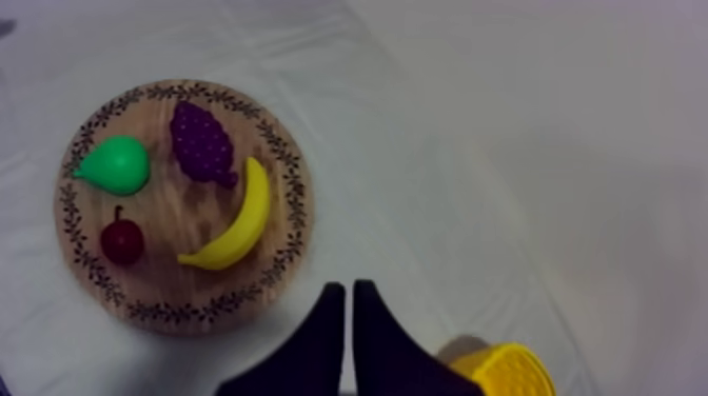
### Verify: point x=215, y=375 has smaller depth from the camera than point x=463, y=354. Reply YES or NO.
YES

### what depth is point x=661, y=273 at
Depth: 47.4 cm.

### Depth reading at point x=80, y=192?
36.9 cm.

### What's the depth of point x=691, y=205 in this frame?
Around 41.5 cm.

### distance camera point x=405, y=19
Close to 59.8 cm.

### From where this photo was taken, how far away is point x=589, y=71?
It's roughly 45.0 cm from the lens.

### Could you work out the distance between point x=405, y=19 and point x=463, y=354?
Around 50.4 cm.

